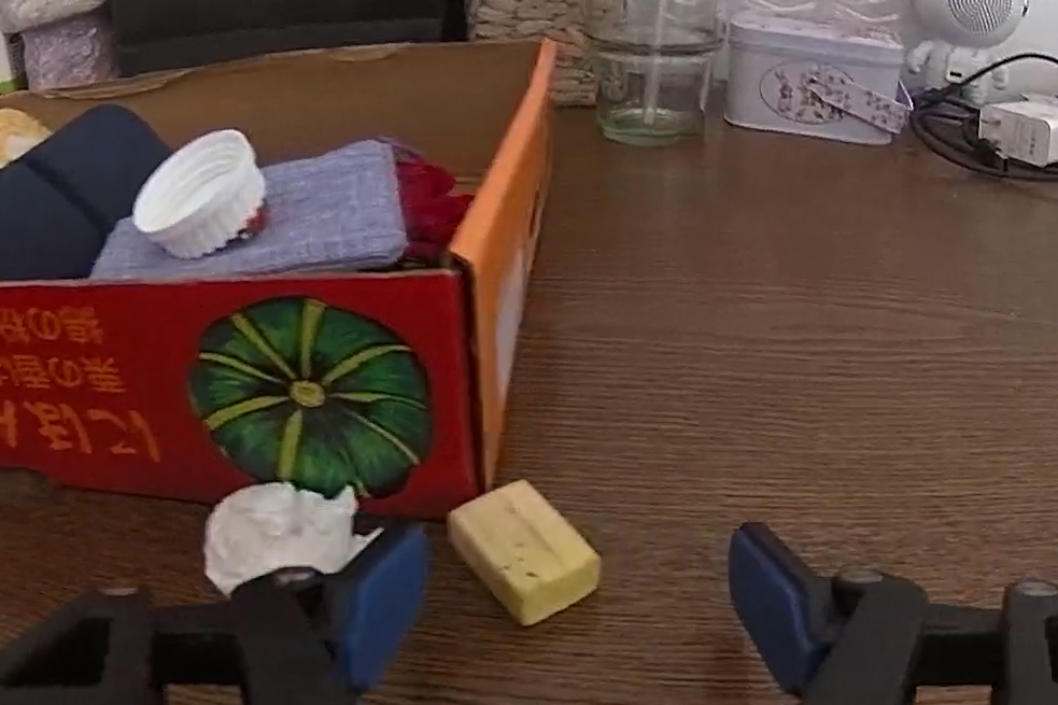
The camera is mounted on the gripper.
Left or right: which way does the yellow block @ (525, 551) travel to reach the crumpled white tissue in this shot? left
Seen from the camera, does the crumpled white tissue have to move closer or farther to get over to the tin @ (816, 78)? farther
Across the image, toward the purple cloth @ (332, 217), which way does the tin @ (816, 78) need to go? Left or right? left
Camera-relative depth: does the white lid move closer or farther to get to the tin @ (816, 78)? farther
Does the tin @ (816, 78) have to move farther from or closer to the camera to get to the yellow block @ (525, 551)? closer
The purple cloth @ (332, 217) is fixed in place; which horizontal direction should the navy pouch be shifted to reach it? right
